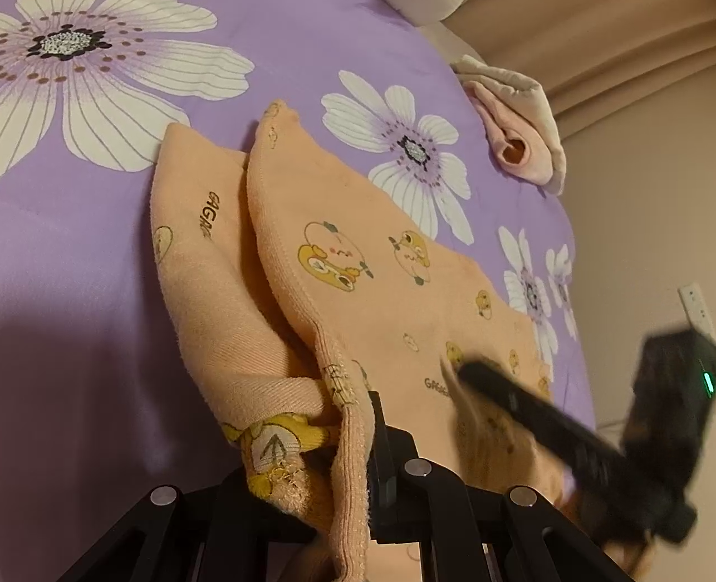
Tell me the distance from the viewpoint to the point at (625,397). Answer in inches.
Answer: Around 33 inches
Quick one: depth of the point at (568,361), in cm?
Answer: Around 56 centimeters
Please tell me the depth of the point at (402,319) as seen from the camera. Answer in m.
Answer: Around 0.19 meters
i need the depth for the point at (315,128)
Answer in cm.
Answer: Around 24 centimeters
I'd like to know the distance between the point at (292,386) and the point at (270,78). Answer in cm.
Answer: Around 24 centimeters
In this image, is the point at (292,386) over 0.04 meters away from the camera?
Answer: Yes
